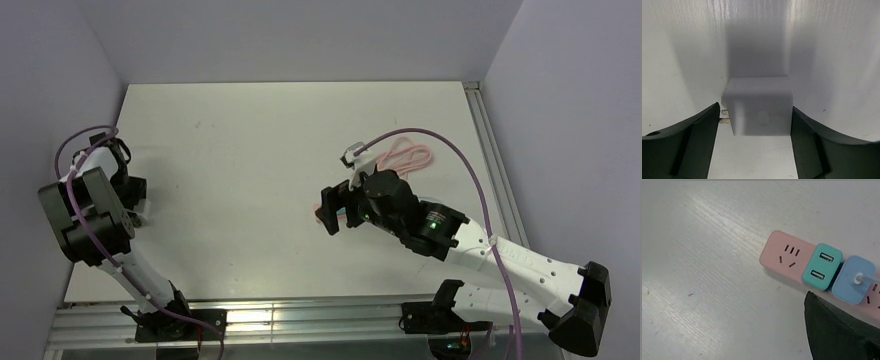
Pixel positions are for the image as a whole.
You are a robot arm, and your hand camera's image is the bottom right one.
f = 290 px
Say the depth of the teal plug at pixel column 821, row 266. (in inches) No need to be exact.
Approximately 11 in.
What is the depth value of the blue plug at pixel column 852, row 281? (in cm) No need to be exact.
Close to 26 cm.
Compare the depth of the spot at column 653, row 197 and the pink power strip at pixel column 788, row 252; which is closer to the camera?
Pretty sure it's the pink power strip at pixel column 788, row 252.
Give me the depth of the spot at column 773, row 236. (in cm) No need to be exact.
Approximately 33 cm.
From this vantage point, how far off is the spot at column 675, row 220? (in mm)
The depth is 374 mm.
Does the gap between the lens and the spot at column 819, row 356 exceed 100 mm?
Yes
